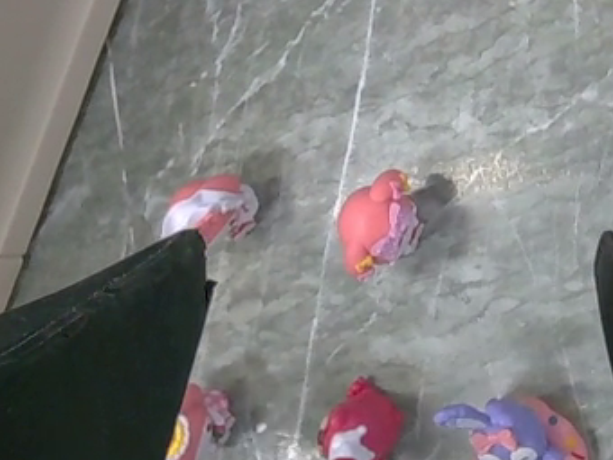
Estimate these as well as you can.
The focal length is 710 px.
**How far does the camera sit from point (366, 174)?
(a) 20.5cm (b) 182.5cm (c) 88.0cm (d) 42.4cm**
d

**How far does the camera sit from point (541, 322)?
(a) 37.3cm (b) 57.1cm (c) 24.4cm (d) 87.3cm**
a

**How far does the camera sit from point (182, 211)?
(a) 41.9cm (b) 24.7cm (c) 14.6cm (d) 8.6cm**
a

